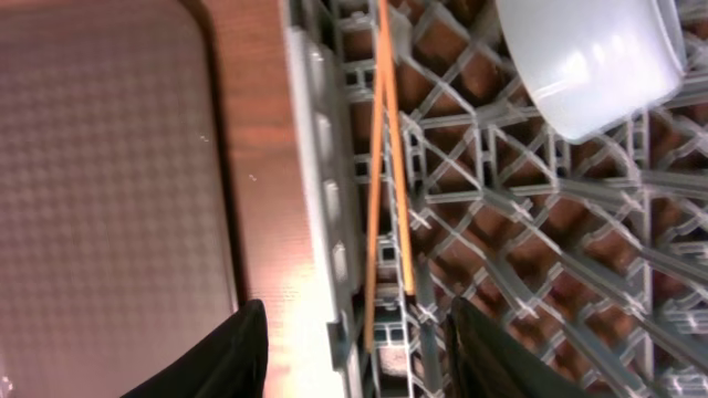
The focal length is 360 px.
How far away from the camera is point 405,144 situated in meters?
0.267

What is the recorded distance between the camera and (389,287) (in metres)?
0.297

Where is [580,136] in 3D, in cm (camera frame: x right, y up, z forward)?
(11.8, 3.1, 18.3)

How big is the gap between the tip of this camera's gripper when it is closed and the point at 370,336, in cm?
20.1

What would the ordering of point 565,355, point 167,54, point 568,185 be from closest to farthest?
1. point 568,185
2. point 565,355
3. point 167,54

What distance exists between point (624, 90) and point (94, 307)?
440 millimetres

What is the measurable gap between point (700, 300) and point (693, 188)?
0.304 ft

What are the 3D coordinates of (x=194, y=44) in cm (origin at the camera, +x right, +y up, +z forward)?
(-12.9, 12.6, 29.3)

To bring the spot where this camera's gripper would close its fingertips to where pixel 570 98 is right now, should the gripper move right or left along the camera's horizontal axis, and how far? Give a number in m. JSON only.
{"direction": "right", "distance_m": 0.101}

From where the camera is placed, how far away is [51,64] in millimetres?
315

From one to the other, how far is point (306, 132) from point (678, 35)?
0.566ft

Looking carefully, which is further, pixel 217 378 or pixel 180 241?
pixel 180 241

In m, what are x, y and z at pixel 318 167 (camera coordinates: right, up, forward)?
(-0.017, 0.016, 0.193)

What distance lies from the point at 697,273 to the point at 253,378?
0.261 metres

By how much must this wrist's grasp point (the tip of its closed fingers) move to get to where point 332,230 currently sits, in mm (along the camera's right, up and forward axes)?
(-10, 16, 113)

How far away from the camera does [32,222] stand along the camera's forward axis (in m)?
0.339

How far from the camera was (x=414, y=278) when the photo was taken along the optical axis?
27.7cm

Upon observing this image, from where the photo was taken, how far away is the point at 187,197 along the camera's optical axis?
1.027ft

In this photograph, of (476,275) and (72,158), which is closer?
(476,275)

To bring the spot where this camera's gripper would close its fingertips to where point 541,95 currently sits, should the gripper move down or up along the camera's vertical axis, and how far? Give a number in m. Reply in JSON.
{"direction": "up", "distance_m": 0.082}

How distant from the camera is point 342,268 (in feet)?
0.730

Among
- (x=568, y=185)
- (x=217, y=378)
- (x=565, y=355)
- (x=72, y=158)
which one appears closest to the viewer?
(x=217, y=378)

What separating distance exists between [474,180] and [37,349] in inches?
17.69

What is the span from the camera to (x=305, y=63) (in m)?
0.186

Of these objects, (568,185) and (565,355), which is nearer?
(568,185)

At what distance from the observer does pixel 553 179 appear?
0.825ft

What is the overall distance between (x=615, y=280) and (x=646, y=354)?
66mm
